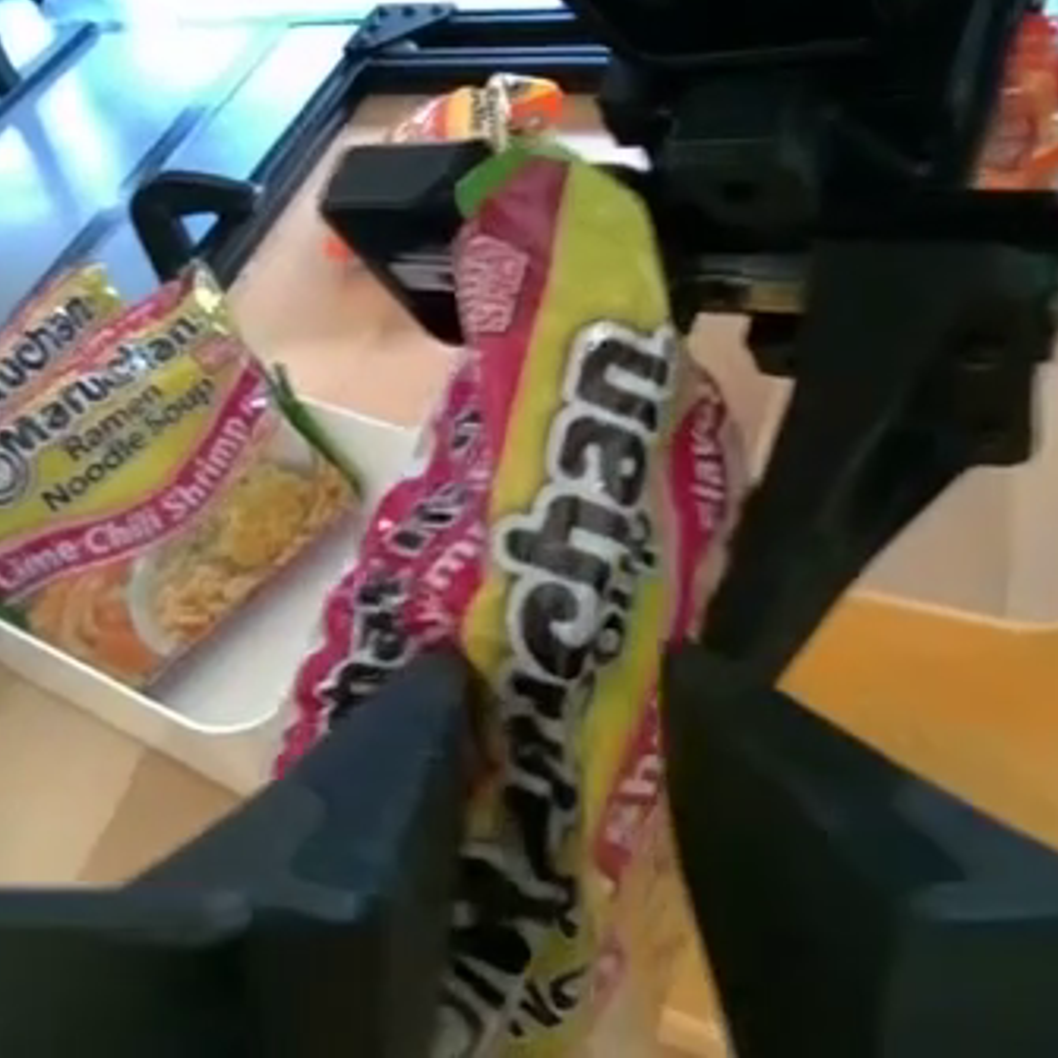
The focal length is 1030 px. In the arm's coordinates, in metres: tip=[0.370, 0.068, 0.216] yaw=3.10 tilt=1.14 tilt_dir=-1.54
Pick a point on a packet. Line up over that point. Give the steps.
Packet: at (557, 522)
Where the gripper would land: (558, 678)
Gap right in the picture ≈ 0.002 m
Gap up in the picture ≈ 0.009 m
Picture right, in the arm's axes = (cos(yaw), sin(yaw)) = (cos(3.10), sin(3.10)) = (-0.999, 0.042)
Picture up, in the arm's axes = (-sin(yaw), cos(yaw)) = (-0.042, -0.999)
Move = gap right × picture right + gap up × picture up = 0.002 × (-0.999, 0.042) + 0.009 × (-0.042, -0.999) = (-0.002, -0.009) m
Goal = tip + move = (0.370, 0.068) + (-0.002, -0.009) = (0.368, 0.059) m
Distance to move = √((-0.002)² + (-0.009)²) = 0.009 m
Lined up already (within 0.02 m)? 0.009 < 0.02, so yes
